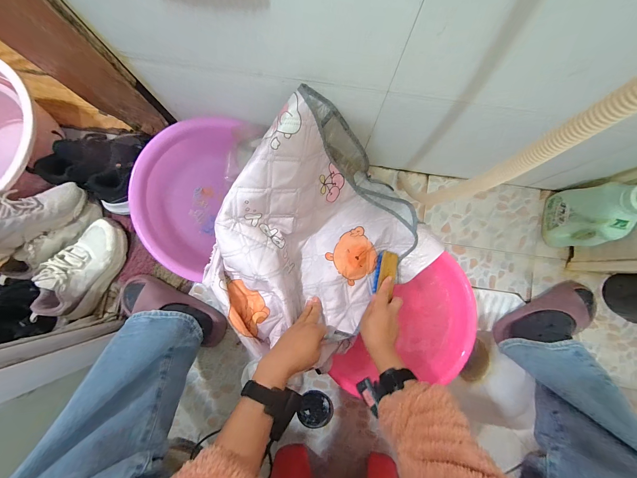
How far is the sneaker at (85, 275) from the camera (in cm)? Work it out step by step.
Opposite edges: (32, 316), (127, 239)
Physical span across the view ≈ 28.6 cm
Apparent span = sqrt((127 - 32)^2 + (316 - 239)^2) = 122 px
Focal length ≈ 270 px
Distance from the camera = focal length * physical span / apparent span = 270 * 28.6 / 122 = 63.3 cm
